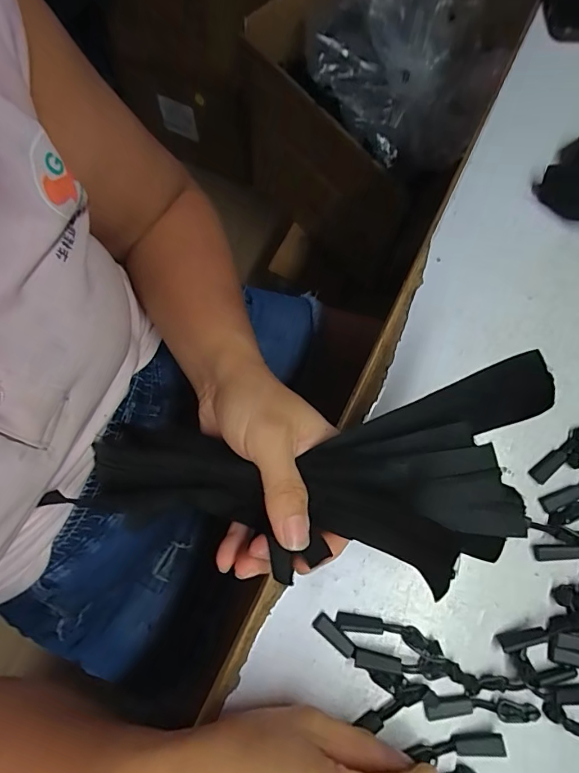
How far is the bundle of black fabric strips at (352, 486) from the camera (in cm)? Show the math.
Opposite edges: (74, 503), (538, 415)
Actual span ≈ 25.9 cm
Apparent span = √((538 - 74)² + (503 - 415)²) = 472 px
Focal length ≈ 450 px
Distance = focal length · actual span / apparent span = 450 · 25.9 / 472 = 24.7 cm
